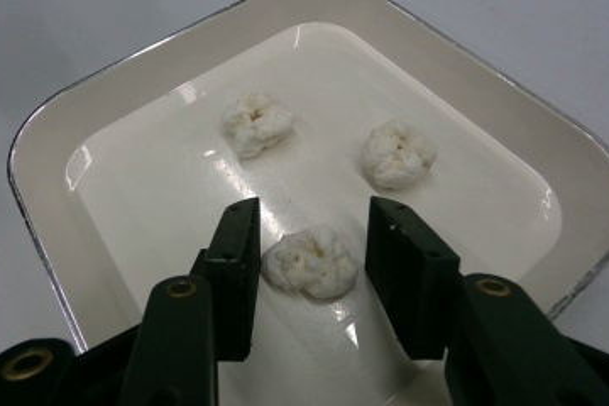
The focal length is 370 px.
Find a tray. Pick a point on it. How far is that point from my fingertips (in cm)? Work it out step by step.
Where the fingertips would meet: at (312, 224), depth ≈ 11.2 cm
Tray: at (127, 173), depth ≈ 13.3 cm
Ahead = object depth - fingertip depth = 13.3 - 11.2 = 2.1 cm
Right of the fingertips ≈ -6.5 cm
Down from the fingertips ≈ -1.7 cm
Total distance = sqrt(ahead^2 + right^2 + down^2) = sqrt(2.1^2 + (-6.5)^2 + (-1.7)^2) = 7.0 cm
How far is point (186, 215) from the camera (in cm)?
12.3
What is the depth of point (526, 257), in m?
0.109
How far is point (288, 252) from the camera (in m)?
0.106
